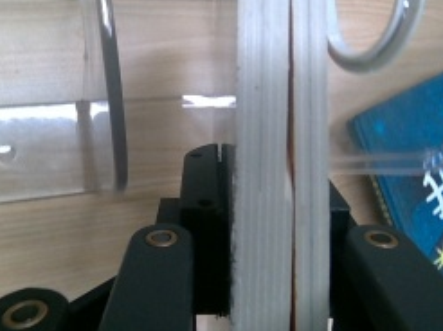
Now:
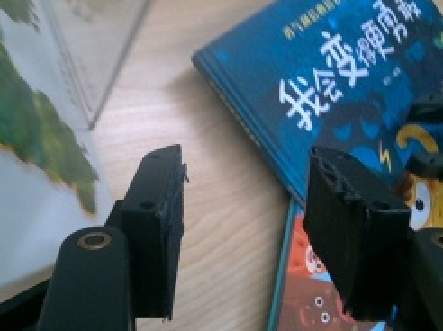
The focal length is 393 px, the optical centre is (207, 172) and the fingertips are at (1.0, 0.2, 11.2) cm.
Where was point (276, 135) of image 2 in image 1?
[410, 218]
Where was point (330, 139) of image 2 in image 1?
out of view
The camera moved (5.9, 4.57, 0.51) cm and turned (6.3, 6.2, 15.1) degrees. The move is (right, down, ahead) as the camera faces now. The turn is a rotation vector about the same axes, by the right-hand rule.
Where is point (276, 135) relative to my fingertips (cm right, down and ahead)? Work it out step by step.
Same point in image 1: (410, 218)
Lens distortion: small
With the camera's turn undone = (410, 218) rotated by (-6.3, -6.2, -15.1) degrees = (371, 211)
Disparity in x = 371 - 276 = 95 px
Pixels from centre = 371 - 207 = 164 px
Depth = (focal length · move right - pixels from centre · move ahead) / disparity = (393 · 5.9 - 164 · 0.51) / 95 = (2318.7 - 83.64) / 95 = 2235.06 / 95 = 23.5 cm
Right of the camera = (x - centre x) · depth / focal length = (276 - 207) · 23.5 / 393 = 4.1 cm
Down from the camera = (y - centre y) · depth / focal length = (135 - 172) · 23.5 / 393 = -2.2 cm
From the fingertips = (right, down, depth) - fingertips = (4.1, -2.2, 23.5) - (1.0, 0.2, 11.2) = (3.1, -2.4, 12.3) cm
Between the fingers? no
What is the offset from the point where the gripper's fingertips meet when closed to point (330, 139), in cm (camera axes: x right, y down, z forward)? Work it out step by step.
Same point in image 1: out of view, so can't triangulate
Depth ≈ 24.7 cm
Right of the camera = (x - centre x) · depth / focal length = (330 - 207) · 24.7 / 393 = 7.7 cm
Down from the camera = (y - centre y) · depth / focal length = (139 - 172) · 24.7 / 393 = -2.1 cm
From the fingertips = (right, down, depth) - fingertips = (7.7, -2.1, 24.7) - (1.0, 0.2, 11.2) = (6.7, -2.3, 13.5) cm
Between the fingers? no
